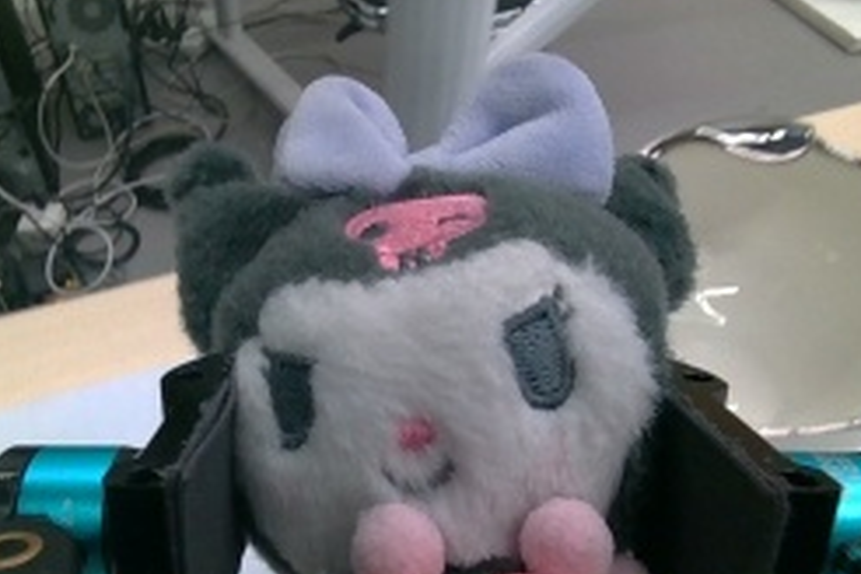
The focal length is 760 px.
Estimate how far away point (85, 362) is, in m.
0.37
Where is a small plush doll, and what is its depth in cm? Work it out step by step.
Position in the image: (435, 288)
Edge pixels: (235, 438), (647, 422)
Size in pixels = sqrt((647 - 235)^2 + (438 - 422)^2) = 412 px
Physical size ≈ 4.8 cm
Distance = focal length * physical size / size in pixels = 760 * 4.8 / 412 = 8.9 cm
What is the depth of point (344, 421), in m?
0.09
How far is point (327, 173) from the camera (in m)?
0.10
